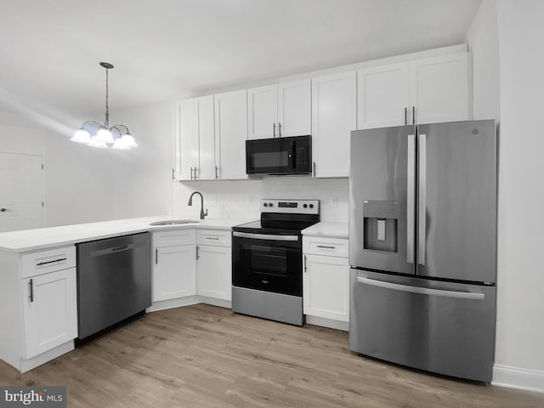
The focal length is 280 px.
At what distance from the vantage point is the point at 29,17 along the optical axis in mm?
2109

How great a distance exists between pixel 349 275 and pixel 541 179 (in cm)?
135

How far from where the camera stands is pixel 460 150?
1.80 metres

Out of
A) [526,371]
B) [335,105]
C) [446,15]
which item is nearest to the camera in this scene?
[526,371]

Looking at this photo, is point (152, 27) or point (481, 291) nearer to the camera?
point (481, 291)

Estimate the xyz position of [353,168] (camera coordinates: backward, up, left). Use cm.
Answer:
(-211, 27, -61)

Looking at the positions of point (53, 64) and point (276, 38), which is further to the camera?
point (53, 64)

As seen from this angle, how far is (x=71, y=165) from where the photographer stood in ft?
16.3

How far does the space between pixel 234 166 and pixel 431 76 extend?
2.08 m

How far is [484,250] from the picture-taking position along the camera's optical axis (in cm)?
177

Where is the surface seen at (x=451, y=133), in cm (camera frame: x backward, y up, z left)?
(-182, 46, -117)

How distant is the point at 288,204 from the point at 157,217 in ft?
6.19

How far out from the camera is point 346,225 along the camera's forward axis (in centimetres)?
283

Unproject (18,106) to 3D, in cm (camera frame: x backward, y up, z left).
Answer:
(-427, 149, 388)

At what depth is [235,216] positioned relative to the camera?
3.61m

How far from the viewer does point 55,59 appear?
2.80 m

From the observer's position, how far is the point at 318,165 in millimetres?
2793

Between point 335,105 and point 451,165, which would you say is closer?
point 451,165

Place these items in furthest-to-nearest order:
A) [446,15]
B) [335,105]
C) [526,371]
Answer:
[335,105], [446,15], [526,371]

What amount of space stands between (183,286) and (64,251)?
4.02 ft

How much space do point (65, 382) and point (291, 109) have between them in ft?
9.42

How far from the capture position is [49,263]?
2010 mm

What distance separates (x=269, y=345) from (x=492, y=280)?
5.43 ft
